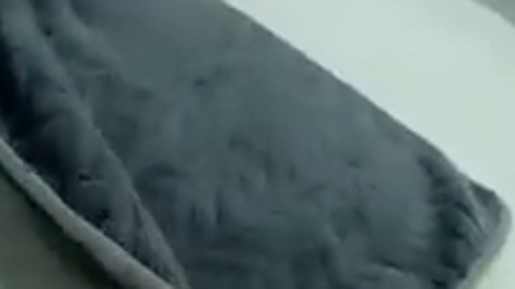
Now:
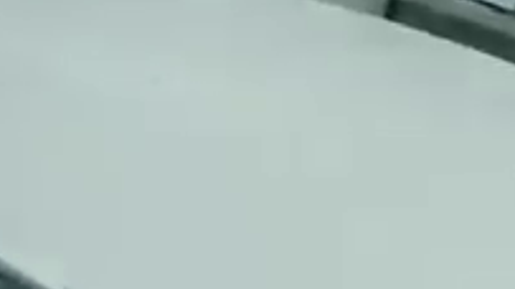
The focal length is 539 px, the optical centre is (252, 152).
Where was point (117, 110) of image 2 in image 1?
[395, 43]
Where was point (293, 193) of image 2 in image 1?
[504, 124]
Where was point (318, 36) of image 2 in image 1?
[509, 45]
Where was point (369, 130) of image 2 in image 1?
out of view
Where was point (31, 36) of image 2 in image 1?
out of view
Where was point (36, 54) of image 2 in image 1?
out of view
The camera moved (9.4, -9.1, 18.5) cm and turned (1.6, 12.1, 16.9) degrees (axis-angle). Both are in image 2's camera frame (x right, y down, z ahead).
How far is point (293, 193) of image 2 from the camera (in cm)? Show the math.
Match in image 1: (504, 124)
Lens distortion: too large to triangulate
Estimated depth: about 32.3 cm
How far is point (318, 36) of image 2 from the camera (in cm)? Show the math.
Match in image 1: (509, 45)
Lens distortion: too large to triangulate
Estimated depth: about 68.7 cm
